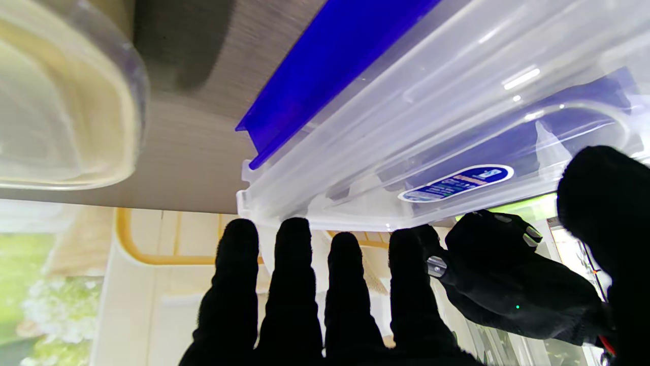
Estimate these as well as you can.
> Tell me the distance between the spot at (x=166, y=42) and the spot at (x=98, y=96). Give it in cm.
6.8 cm
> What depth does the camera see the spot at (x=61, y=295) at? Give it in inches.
10.9 in
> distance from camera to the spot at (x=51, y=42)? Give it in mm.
55 mm
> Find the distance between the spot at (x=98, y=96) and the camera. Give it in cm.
7.2 cm
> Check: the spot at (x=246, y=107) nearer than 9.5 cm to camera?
no
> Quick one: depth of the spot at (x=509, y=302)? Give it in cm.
19.2 cm
